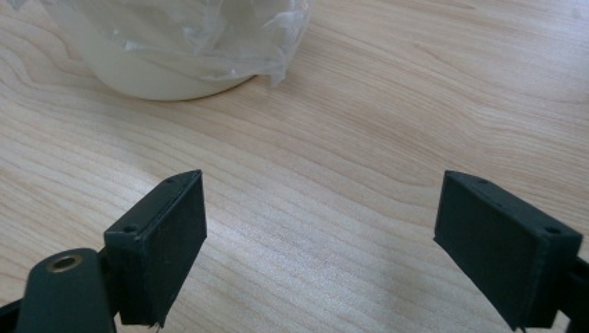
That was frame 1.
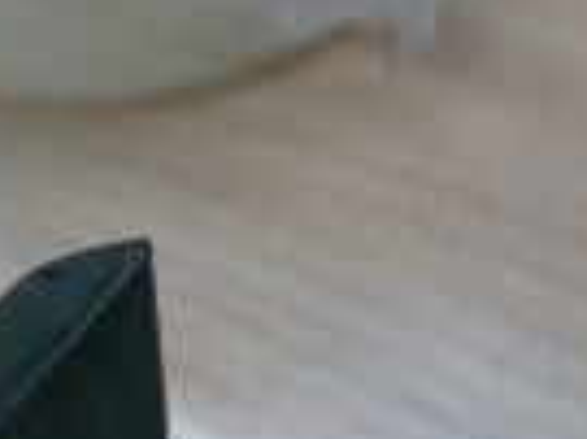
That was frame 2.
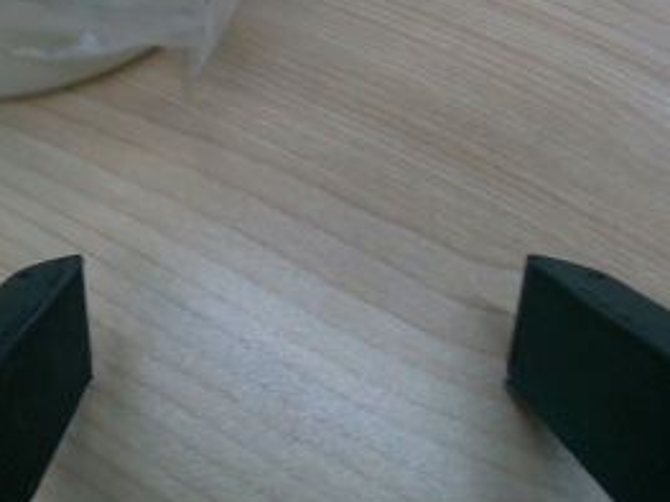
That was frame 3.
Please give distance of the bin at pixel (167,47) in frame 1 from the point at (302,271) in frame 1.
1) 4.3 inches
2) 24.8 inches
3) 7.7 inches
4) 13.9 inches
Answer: 1
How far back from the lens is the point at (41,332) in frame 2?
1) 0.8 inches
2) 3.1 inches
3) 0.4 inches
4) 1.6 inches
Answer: 2
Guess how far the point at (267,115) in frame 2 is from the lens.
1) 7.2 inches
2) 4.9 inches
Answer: 1
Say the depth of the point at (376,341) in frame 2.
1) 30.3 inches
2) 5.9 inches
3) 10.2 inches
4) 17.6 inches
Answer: 2
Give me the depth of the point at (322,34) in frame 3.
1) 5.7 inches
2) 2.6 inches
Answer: 1
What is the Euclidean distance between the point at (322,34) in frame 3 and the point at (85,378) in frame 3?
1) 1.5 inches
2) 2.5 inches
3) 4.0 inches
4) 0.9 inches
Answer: 3
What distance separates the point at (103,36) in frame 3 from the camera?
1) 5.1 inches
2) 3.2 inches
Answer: 1
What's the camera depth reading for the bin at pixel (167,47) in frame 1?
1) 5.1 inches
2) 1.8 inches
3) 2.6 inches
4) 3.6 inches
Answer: 1
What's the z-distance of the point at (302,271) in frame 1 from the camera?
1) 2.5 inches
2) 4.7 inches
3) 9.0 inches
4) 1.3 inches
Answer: 2
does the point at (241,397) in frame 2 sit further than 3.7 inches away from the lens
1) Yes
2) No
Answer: 1
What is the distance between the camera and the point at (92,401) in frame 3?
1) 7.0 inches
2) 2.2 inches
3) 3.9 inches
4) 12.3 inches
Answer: 3
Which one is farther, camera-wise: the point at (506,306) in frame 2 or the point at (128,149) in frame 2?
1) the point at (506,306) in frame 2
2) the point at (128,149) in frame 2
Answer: 2
